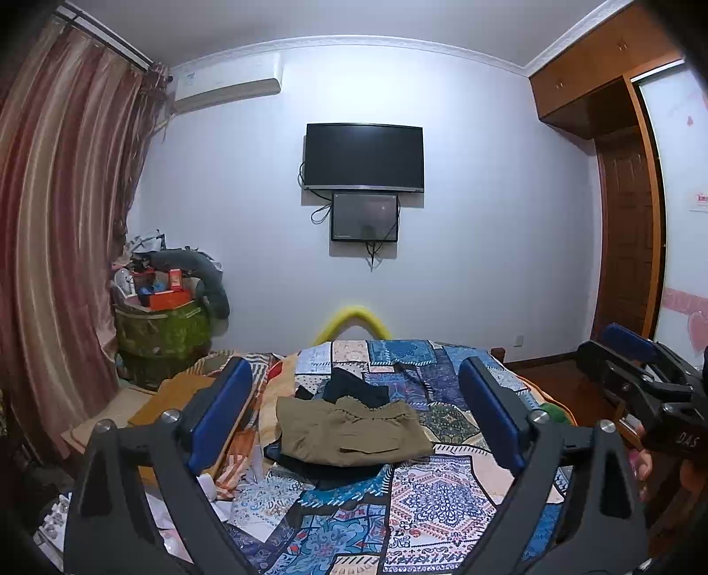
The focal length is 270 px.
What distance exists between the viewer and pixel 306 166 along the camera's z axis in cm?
150.1

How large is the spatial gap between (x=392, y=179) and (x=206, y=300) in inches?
54.15

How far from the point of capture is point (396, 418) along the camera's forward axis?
0.559 m

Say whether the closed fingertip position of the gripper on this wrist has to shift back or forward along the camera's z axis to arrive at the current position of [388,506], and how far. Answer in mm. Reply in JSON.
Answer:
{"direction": "forward", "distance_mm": 187}

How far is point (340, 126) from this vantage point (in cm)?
146.4

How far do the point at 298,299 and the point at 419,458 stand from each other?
1355 mm

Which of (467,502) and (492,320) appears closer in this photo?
(467,502)

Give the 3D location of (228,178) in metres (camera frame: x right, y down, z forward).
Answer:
(-0.841, -0.704, 1.563)

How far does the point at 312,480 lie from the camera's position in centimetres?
46.9

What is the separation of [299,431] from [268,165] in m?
1.566

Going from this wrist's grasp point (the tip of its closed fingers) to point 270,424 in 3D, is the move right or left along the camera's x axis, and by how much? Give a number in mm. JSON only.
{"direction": "left", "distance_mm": 223}

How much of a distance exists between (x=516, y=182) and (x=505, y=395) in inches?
79.52

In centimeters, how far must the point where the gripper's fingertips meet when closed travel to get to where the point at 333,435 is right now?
47.0

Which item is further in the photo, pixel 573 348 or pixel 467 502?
pixel 573 348

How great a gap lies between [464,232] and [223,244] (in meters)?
1.580

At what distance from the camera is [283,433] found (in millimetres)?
494

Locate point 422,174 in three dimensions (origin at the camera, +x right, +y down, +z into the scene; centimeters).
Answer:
(40.8, -67.7, 152.7)

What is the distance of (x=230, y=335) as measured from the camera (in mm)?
1732

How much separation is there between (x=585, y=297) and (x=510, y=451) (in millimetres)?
2634

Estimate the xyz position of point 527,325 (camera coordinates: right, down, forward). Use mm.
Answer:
(1337, 312, 1799)

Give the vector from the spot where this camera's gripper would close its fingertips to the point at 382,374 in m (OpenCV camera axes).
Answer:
(0.093, 0.263, 0.744)

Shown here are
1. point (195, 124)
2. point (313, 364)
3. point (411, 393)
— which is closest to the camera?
point (411, 393)

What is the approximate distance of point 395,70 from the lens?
1.449m

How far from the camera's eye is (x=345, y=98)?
148.7 cm

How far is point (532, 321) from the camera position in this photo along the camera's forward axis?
1.797 m

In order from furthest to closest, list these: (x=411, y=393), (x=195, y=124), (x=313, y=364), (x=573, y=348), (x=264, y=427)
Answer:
(x=573, y=348)
(x=195, y=124)
(x=313, y=364)
(x=411, y=393)
(x=264, y=427)

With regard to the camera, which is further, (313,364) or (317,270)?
(317,270)
